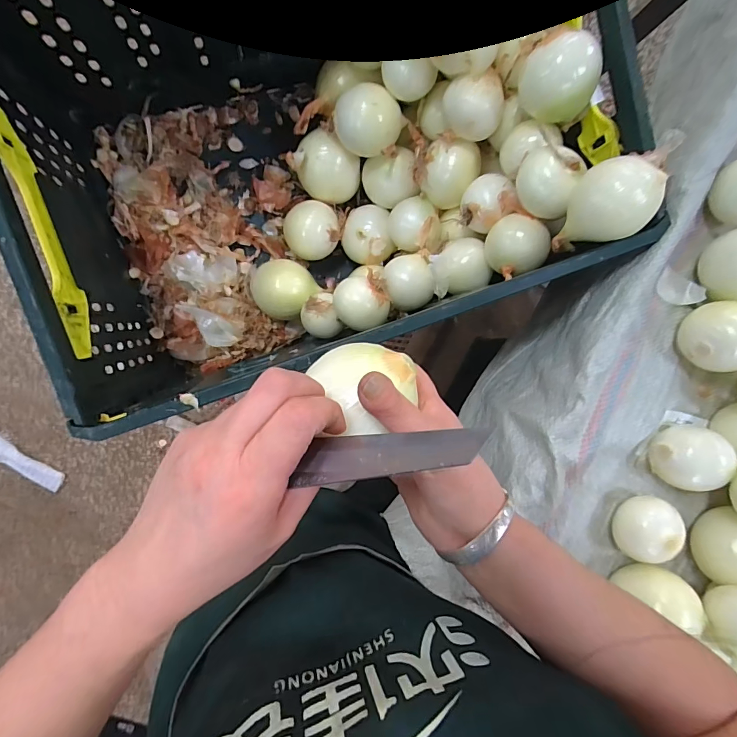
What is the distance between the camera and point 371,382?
0.214 metres

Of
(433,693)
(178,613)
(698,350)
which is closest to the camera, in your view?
(178,613)

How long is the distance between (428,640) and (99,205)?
619mm

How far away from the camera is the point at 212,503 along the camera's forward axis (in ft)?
0.583

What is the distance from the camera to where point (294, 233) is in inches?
23.25

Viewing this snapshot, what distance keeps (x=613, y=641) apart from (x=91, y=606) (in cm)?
28.5

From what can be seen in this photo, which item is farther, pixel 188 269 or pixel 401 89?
pixel 188 269

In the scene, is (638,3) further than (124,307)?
Yes

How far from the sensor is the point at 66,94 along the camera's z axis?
20.11 inches

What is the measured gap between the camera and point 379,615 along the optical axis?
1.008 feet

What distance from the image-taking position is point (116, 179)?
56.0 centimetres

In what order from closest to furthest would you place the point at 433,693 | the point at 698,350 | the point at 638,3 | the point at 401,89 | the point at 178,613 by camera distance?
the point at 178,613 → the point at 433,693 → the point at 698,350 → the point at 401,89 → the point at 638,3

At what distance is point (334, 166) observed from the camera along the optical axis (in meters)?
0.574

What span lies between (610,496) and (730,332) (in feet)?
0.674

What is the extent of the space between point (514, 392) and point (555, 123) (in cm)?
30.1

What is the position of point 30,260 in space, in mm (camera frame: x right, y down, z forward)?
(-282, -90, 342)

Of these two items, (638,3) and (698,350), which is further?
(638,3)

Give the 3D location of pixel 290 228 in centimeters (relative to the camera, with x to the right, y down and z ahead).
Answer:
(-11.3, -20.3, 59.2)

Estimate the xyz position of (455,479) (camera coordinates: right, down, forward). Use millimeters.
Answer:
(49, 62, 228)

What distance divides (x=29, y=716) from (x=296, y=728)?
0.131 metres

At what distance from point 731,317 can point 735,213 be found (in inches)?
4.37

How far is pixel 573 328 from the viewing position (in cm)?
45.7

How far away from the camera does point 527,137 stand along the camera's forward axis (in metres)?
0.465
